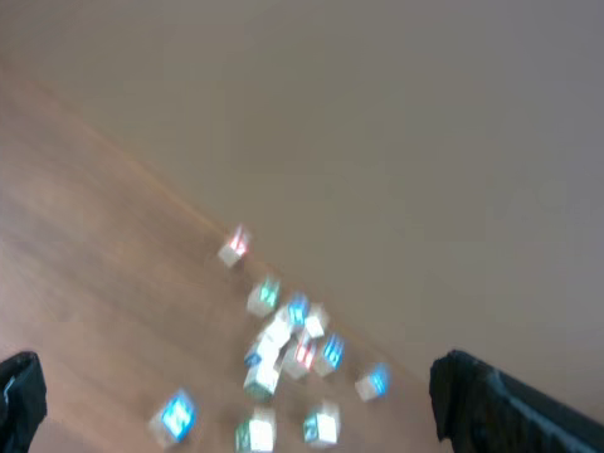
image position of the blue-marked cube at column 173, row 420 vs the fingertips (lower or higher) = lower
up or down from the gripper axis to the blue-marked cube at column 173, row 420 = down
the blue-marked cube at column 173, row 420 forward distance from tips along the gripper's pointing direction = 0.203 meters
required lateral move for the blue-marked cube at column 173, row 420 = left
